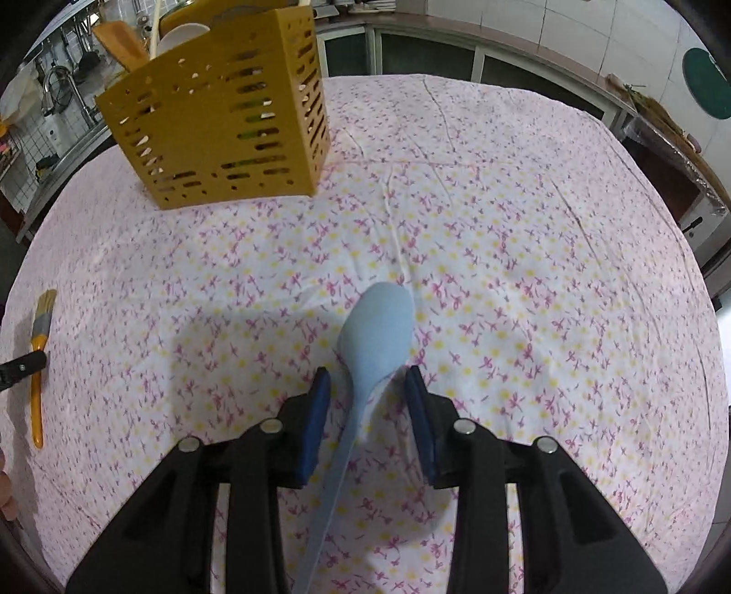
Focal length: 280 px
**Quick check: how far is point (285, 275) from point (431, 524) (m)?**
0.148 meters

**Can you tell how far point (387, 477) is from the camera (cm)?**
10.5 centimeters

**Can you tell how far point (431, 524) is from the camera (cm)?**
9.3 centimeters

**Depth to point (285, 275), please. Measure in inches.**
6.1 inches

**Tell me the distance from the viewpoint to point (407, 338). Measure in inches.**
5.1 inches

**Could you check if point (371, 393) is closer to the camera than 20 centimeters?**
Yes

